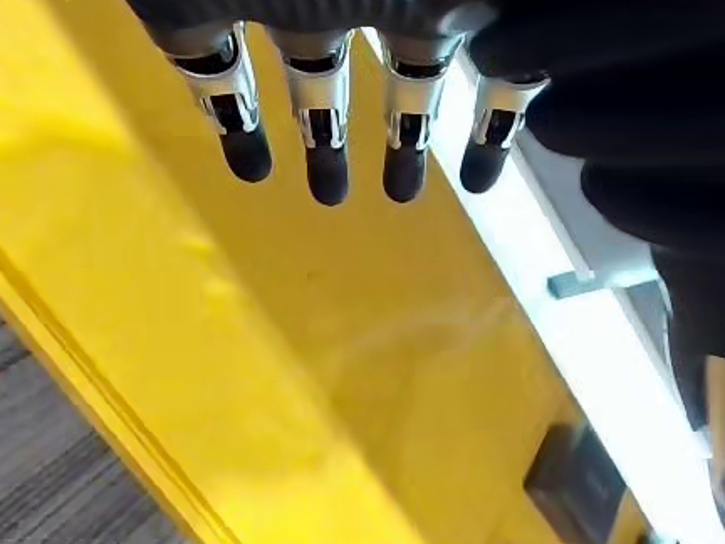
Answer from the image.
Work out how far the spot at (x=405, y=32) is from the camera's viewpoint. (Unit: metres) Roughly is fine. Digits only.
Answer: 0.08
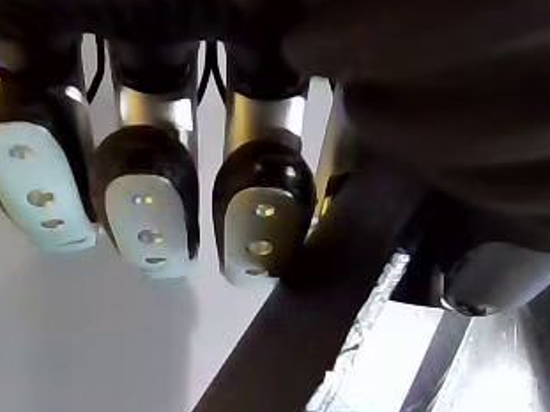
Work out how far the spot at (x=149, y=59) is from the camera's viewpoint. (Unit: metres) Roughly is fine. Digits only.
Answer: 0.10
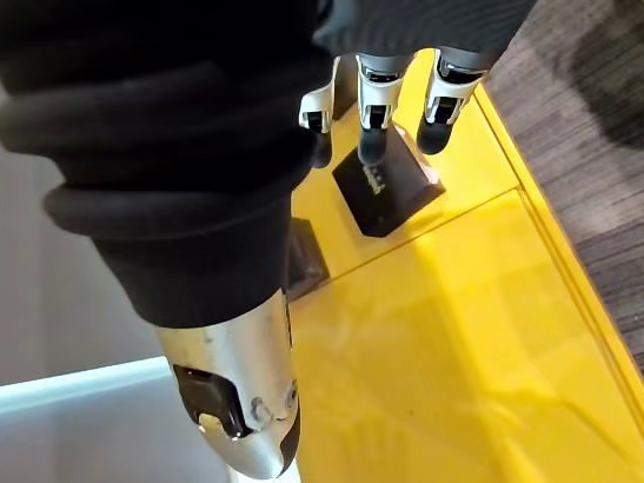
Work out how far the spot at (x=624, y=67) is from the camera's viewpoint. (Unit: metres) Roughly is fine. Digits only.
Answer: 0.48
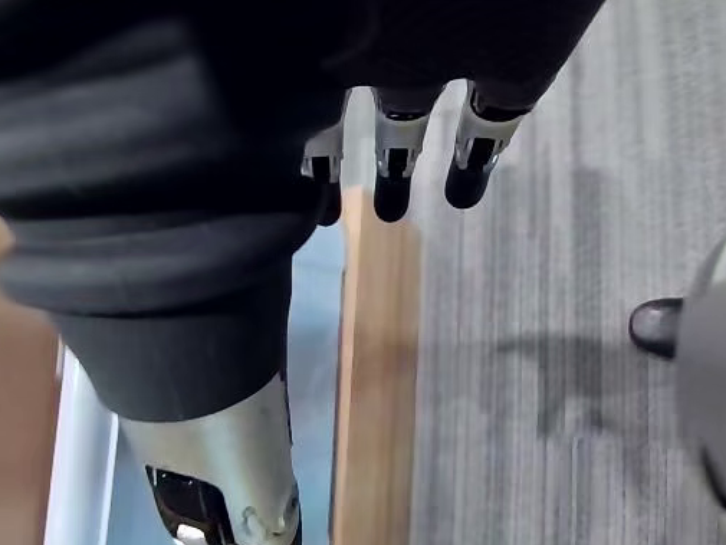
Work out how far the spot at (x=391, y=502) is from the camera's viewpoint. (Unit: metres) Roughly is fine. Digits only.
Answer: 0.56
